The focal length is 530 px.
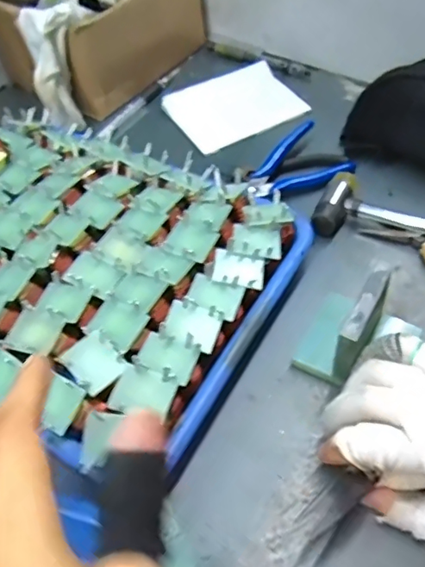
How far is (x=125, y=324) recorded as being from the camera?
359 mm

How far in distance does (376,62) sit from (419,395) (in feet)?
1.374

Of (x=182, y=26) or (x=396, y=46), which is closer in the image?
(x=396, y=46)

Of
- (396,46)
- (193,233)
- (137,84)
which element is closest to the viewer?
(193,233)

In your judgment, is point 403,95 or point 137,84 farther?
point 137,84

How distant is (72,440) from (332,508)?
160 millimetres

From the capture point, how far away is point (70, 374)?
341 millimetres

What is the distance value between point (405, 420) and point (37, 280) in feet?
0.894

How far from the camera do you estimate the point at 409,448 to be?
0.271 m

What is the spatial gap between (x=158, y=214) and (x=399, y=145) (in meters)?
0.228

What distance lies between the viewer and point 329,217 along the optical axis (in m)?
0.427

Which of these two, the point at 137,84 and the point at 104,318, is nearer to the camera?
the point at 104,318

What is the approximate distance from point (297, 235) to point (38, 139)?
26.0 centimetres

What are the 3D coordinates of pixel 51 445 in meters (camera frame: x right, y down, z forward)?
(-0.096, 0.097, 0.330)

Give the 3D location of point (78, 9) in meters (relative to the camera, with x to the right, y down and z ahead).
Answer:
(-0.139, -0.287, 0.568)

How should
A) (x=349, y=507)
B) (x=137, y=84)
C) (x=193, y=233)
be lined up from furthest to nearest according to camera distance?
1. (x=137, y=84)
2. (x=193, y=233)
3. (x=349, y=507)

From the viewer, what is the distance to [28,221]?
42.7 cm

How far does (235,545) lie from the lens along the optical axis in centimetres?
30.7

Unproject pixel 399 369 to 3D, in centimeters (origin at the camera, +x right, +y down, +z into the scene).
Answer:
(10.9, 5.0, 30.1)

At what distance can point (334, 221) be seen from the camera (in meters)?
0.429

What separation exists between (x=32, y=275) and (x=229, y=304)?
0.479 ft

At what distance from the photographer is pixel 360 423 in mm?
287

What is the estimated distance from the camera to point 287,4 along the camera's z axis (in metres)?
0.580
